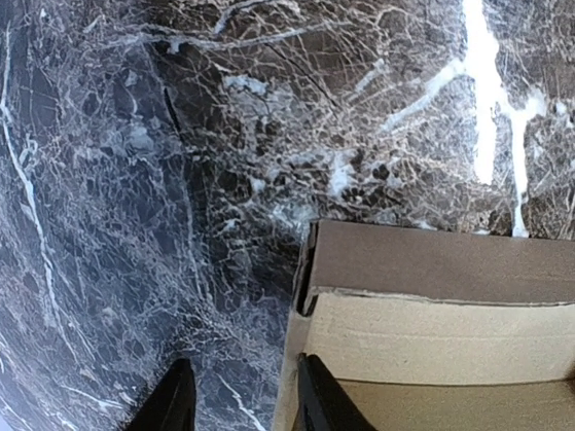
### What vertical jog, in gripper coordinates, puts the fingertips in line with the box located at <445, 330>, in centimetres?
Move 2.5 centimetres down.

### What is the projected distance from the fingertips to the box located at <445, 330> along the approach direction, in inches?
Estimated 1.2 inches.

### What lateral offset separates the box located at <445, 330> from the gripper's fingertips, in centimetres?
For the box located at <445, 330>: 8.9 centimetres right.

